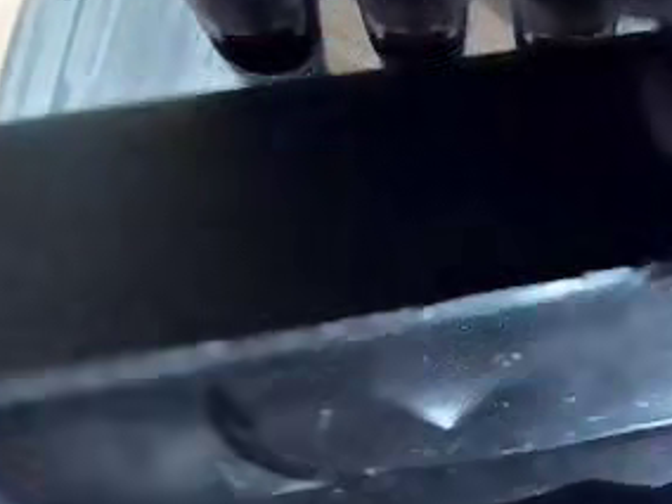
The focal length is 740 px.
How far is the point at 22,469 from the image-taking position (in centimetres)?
21.3

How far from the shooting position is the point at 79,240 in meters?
0.11

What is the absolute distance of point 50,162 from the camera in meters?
0.12

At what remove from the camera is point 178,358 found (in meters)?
0.11

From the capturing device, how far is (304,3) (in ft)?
0.43
